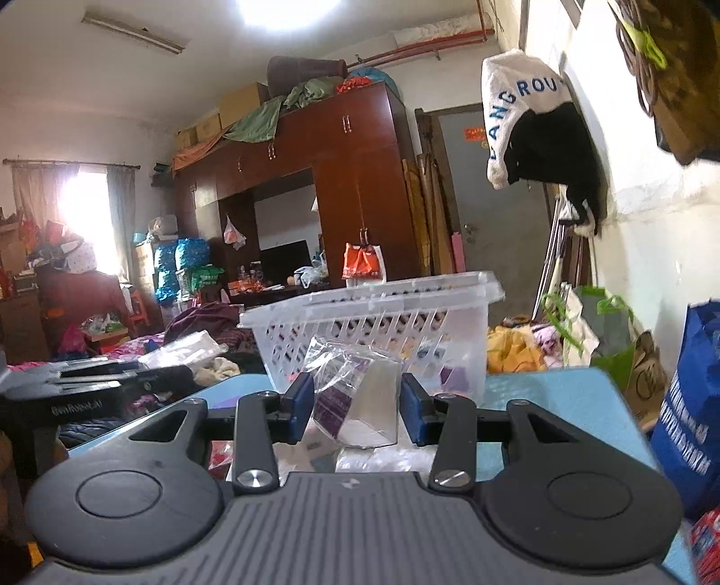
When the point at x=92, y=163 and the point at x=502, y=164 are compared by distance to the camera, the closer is the point at x=502, y=164.
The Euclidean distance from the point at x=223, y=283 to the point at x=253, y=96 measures 1.99 m.
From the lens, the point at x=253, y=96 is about 2.86 m away.
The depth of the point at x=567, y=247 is 1.53 m.
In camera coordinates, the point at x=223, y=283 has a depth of 3.29 m.
